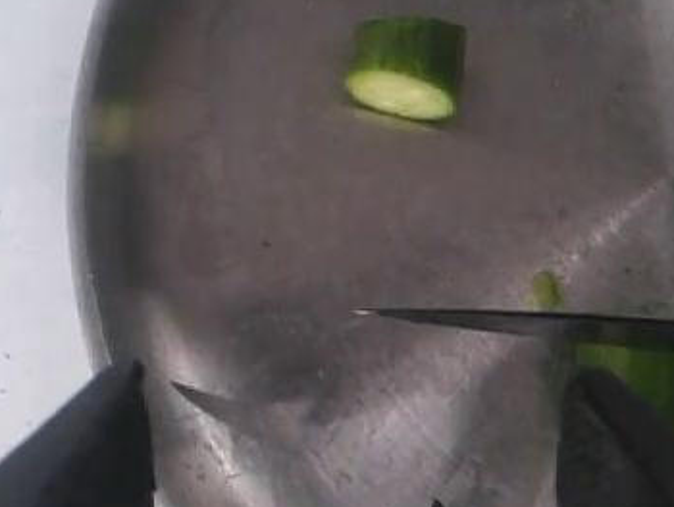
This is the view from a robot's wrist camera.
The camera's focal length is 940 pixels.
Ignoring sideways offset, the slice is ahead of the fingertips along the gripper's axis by 66 millimetres.
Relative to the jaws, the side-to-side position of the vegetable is 56 millimetres right.
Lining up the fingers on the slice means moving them 10 millimetres right and 31 millimetres up.
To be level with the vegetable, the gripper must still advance 46 millimetres.
